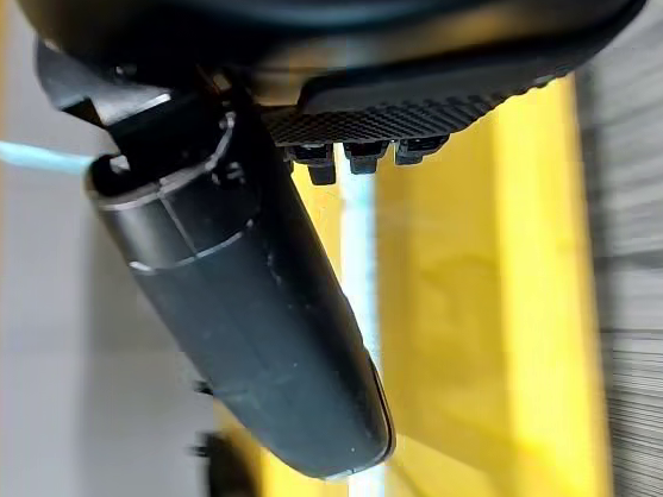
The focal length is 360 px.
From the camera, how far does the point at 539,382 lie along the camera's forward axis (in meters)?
0.514

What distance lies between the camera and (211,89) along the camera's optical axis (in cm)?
5.2

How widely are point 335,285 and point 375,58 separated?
41mm

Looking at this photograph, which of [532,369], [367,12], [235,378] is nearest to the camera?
[367,12]

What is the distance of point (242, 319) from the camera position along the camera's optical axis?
0.202ft

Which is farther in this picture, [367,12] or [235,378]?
[235,378]

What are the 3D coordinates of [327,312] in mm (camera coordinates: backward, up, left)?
(-70, -13, 1)

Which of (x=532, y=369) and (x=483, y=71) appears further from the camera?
(x=532, y=369)

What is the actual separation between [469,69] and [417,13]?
0.013 m

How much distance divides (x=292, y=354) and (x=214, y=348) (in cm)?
1.4

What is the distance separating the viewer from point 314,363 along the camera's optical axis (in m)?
0.070

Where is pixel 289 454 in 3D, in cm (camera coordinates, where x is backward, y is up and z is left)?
(-8.2, -4.8, 1.0)

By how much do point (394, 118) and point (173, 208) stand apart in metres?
0.043

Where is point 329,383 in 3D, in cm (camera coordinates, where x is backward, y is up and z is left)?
(-7.3, -2.8, 0.0)

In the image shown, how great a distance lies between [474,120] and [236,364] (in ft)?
0.223

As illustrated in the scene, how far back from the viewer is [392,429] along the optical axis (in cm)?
9.8

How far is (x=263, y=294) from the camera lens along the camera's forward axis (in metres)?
0.061

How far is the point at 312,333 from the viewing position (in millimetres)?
68

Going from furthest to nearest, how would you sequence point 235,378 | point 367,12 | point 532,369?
1. point 532,369
2. point 235,378
3. point 367,12

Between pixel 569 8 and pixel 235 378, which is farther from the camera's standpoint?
pixel 235 378

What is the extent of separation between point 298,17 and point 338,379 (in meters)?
0.063

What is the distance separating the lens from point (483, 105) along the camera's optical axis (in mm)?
67

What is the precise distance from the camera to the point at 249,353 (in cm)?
6.5
